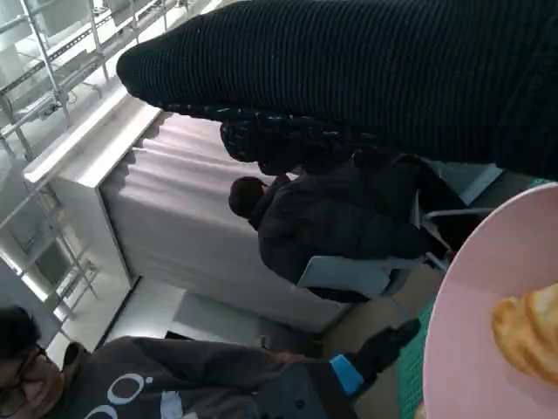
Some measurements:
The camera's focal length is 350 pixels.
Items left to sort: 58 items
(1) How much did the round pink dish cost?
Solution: The photo can't show that.
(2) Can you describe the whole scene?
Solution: The view is tilted sideways in an indoor space with a pale curtain-like wall and metal framework overhead. A person in dark clothing is by a chair, and another person wearing glasses and a dark top with white lettering reaches out an arm. In the foreground are a black ribbed gripper part and a pink dish with something golden-yellow in it.
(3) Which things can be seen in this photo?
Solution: A pink dish holding something golden-yellow, a black ribbed gripper part, two people in dark clothes, a chair, a pale curtain and metal framework.
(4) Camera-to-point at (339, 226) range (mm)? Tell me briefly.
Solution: It's about 1092 millimeters away.
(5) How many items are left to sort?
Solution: 58 items
